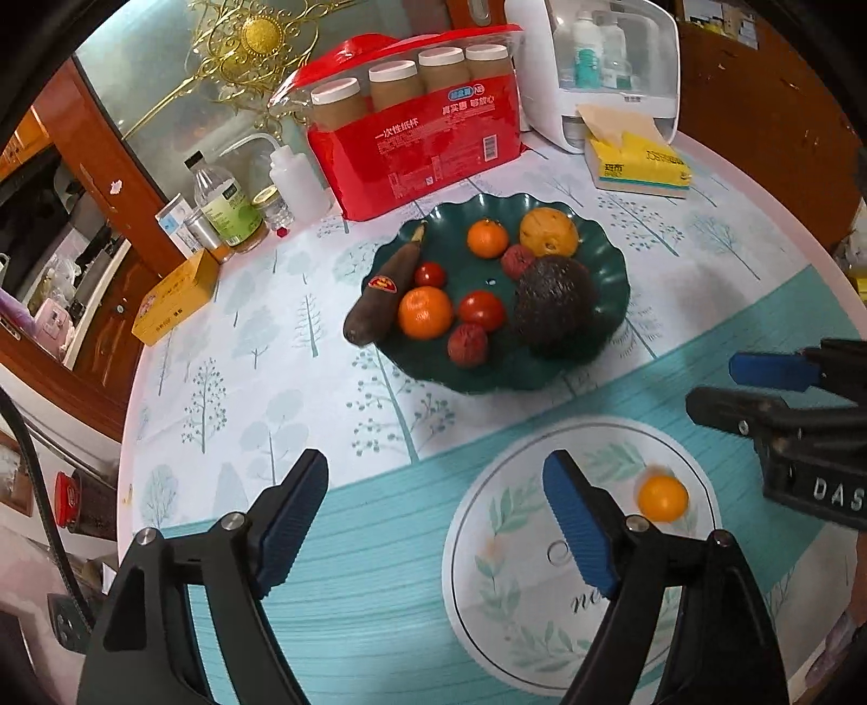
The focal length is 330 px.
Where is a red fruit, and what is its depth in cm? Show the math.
Location: (467, 344)
Endpoints: (467, 324), (467, 368)
Span in the image = 368 - 324 = 44 px
Real span ≈ 3.3 cm
Distance from the camera = focal length × real span / span in the image = 330 × 3.3 / 44 = 24.8 cm
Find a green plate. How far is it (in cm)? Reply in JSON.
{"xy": [510, 368], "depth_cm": 24.5}
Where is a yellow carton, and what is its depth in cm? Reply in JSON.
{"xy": [188, 287], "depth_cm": 39.8}
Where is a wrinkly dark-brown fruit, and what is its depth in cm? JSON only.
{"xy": [555, 294], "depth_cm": 21.7}
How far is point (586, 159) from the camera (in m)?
0.375
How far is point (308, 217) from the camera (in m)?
0.449
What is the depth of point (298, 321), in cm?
34.4
